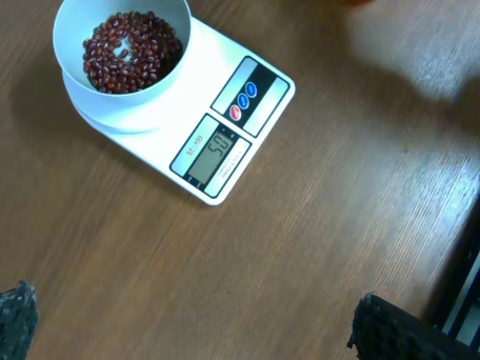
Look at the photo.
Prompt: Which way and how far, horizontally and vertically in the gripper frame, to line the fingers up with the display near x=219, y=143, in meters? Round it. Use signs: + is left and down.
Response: (-0.02, 0.04)

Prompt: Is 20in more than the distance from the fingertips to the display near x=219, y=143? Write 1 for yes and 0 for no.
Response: 1

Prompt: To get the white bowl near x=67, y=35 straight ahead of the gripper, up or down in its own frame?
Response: up

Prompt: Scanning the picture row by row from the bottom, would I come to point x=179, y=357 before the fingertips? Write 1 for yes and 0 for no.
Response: 1

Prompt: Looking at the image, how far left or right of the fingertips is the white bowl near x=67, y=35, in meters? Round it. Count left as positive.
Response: 0.12

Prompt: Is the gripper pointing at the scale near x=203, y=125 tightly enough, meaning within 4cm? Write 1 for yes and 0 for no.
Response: 1

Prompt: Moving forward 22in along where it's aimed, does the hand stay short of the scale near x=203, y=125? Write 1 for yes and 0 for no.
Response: 0

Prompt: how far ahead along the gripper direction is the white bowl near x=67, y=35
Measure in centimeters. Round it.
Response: 26

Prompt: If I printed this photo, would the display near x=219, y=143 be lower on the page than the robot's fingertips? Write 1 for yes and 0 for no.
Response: 0

